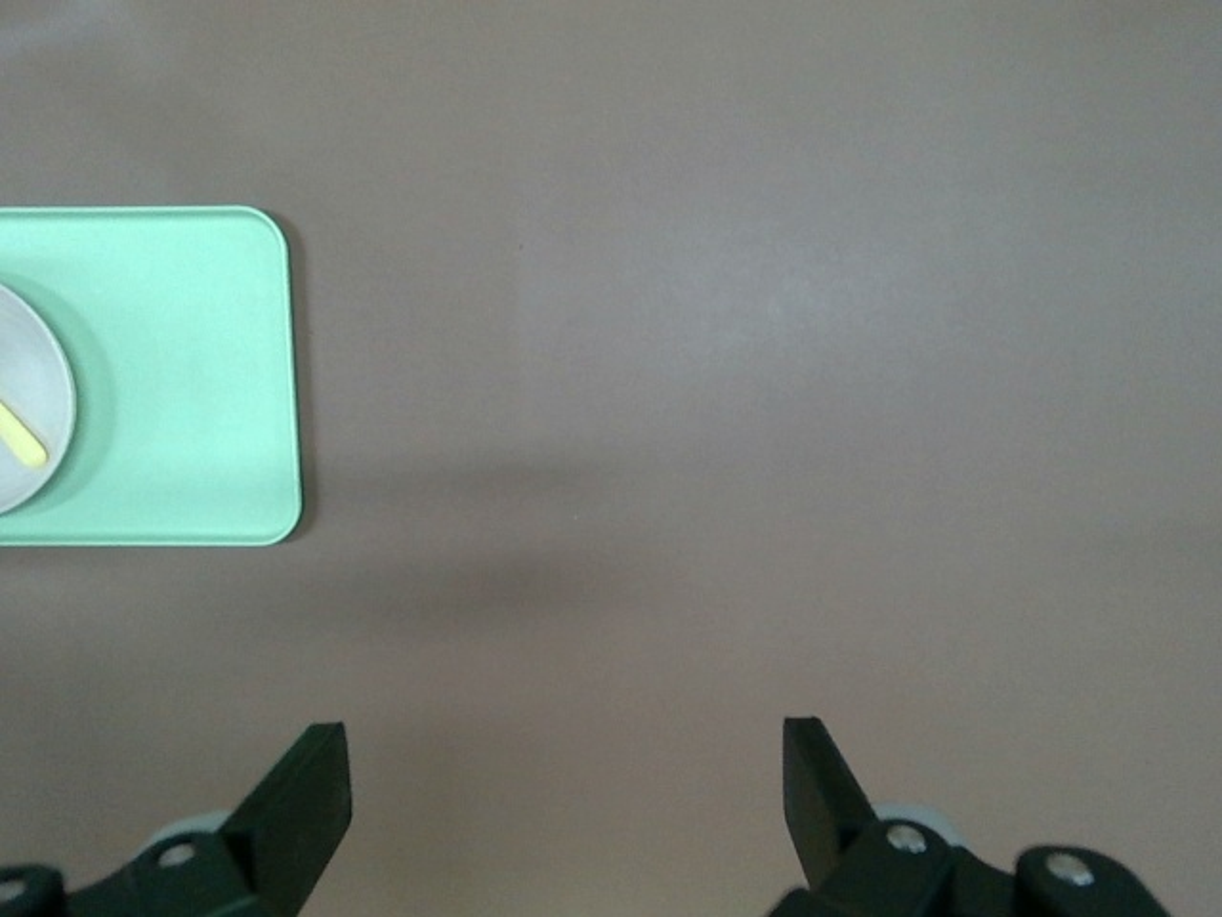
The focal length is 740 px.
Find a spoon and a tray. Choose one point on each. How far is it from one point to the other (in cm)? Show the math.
Spoon: pixel (23, 444), depth ≈ 58.9 cm
Tray: pixel (163, 300), depth ≈ 57.8 cm
Offset in the image plane ≈ 16.4 cm
Depth offset = 58.9 - 57.8 = 1.1 cm
Total distance = sqrt(offset in the image plane^2 + depth offset^2) = sqrt(16.4^2 + 1.1^2) = 16.4 cm
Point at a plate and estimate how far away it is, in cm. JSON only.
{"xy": [35, 377], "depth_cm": 58.6}
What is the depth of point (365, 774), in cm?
62.9
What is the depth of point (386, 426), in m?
0.590
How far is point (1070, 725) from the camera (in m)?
0.607
